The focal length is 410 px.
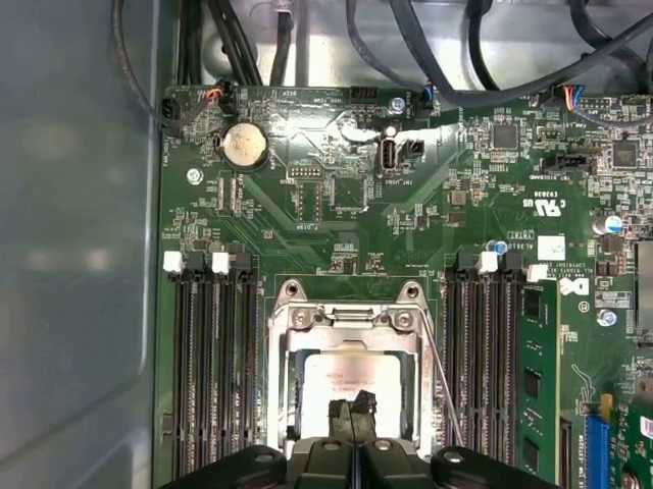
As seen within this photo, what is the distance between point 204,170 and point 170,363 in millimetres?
91

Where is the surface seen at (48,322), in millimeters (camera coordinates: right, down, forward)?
(-81, 21, 116)

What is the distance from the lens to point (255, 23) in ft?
0.687

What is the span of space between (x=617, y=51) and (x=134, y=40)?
21.8 centimetres

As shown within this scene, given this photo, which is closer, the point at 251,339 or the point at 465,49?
the point at 251,339

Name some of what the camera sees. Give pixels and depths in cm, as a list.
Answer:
- motherboard socket (306,318): 18.2 cm
- cpu (335,375): 18.0 cm

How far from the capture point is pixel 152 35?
0.181 metres

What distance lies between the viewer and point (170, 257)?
6.72 inches

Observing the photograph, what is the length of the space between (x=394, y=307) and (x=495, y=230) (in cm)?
6.1

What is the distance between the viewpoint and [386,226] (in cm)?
19.1

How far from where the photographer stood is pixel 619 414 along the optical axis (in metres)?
0.173

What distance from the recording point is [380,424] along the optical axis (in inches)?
7.06

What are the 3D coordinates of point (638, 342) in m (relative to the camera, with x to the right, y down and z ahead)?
(0.149, 0.044, 0.190)

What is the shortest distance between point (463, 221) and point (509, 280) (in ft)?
0.111

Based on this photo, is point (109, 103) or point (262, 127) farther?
point (262, 127)

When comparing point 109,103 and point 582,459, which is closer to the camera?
point 109,103

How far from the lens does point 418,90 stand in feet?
0.545

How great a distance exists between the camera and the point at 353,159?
0.191m
